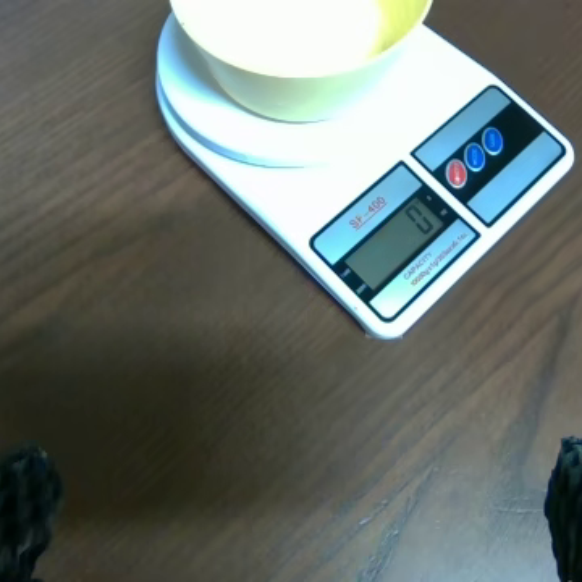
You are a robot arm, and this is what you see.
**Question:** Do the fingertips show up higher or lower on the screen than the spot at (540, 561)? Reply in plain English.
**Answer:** In the picture, the fingertips appear higher than the spot at (540, 561).

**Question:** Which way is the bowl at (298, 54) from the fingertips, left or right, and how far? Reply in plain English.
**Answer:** Just about 5 millimetres to the left.

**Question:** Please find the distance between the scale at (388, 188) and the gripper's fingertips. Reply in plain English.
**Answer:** I estimate 193 millimetres.

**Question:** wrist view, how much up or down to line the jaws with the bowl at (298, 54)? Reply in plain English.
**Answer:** Approximately 64 millimetres up.

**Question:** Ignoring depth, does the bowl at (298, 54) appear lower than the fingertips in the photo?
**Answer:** No.

